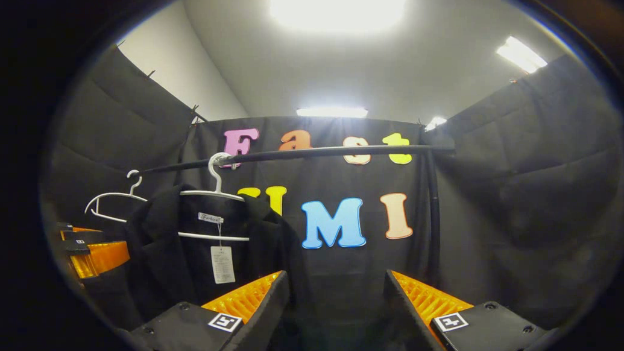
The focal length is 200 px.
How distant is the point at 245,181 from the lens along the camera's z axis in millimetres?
1169

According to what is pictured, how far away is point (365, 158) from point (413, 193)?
1.270 ft

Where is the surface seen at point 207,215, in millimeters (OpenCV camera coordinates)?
(-224, 89, 359)

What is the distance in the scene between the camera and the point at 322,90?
2699 mm

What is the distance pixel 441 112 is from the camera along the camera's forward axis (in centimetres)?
261.8

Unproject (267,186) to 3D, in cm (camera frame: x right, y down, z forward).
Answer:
(-26.6, 7.3, 114.5)

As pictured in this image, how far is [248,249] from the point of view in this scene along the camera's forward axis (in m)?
0.364

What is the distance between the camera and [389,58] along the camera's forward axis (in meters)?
1.899

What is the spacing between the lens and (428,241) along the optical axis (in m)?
0.895

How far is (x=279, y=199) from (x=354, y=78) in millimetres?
2255

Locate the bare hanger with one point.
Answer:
[111, 202]

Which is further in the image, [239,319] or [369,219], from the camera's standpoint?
[369,219]

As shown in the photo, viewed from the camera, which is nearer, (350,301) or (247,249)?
(247,249)

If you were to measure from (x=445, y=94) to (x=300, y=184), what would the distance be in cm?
276.3

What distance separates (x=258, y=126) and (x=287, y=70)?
156.2 cm

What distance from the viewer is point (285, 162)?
121.1cm

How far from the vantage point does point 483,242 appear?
564 mm

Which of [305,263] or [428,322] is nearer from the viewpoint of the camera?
[428,322]
